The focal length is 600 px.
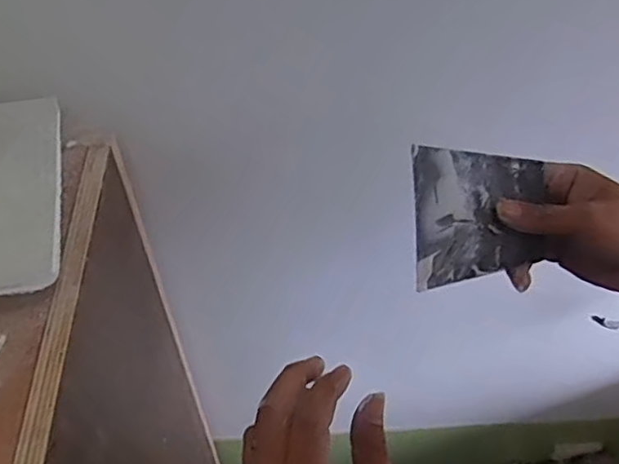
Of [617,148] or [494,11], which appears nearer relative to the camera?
[494,11]

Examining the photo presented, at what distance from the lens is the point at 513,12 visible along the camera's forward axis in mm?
606

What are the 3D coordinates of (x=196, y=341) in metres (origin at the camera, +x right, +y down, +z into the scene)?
(-0.191, 0.185, 1.020)

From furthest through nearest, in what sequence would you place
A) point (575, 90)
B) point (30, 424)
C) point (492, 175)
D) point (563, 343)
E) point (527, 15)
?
point (563, 343) > point (575, 90) > point (527, 15) > point (492, 175) > point (30, 424)

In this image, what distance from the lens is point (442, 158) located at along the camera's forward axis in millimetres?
452

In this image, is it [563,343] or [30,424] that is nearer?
[30,424]

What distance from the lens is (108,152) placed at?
541 millimetres

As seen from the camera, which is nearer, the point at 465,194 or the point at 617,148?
the point at 465,194

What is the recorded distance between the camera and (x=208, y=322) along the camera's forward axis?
1.011 metres

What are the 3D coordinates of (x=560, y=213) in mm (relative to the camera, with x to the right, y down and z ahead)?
(176, -13, 426)

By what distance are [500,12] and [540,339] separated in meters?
0.626

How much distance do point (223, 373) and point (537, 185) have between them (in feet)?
2.451

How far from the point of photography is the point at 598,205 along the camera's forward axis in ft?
1.373

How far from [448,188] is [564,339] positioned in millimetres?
681

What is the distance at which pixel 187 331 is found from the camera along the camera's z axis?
1.000m

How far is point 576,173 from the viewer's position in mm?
448

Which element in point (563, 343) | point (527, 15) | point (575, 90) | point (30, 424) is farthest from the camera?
point (563, 343)

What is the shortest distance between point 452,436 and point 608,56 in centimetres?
129.9

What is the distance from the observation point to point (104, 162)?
1.754 ft

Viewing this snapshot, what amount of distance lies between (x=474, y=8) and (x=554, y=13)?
0.080 m

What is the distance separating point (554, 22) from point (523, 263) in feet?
0.921

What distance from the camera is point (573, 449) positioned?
5.144ft

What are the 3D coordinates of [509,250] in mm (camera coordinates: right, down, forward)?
(152, 14, 462)
